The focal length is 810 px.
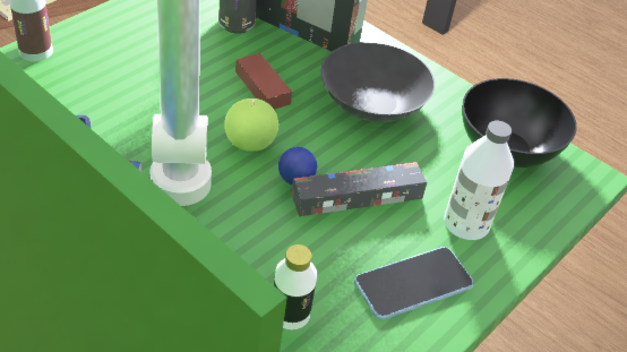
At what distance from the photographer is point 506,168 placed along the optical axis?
3.476ft

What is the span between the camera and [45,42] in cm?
131.1

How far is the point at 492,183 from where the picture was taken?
1.07 m

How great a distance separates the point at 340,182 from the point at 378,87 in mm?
272

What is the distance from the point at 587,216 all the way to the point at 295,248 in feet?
1.61

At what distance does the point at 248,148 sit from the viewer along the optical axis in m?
1.20

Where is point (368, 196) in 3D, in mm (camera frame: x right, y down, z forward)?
(78, 29, 1153)

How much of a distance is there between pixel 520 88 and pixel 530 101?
0.085 ft

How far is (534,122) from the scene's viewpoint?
130.8cm

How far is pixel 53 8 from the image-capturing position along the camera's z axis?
258.6 cm

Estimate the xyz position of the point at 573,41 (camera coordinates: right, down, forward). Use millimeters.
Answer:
(876, -455, 2754)

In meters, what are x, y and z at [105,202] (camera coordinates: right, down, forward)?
(-0.135, 0.017, 0.522)

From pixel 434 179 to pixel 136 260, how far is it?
75.4cm

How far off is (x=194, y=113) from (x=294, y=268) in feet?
0.84

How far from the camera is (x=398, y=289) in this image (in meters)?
1.06

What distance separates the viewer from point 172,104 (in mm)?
1025

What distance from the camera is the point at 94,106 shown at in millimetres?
1260
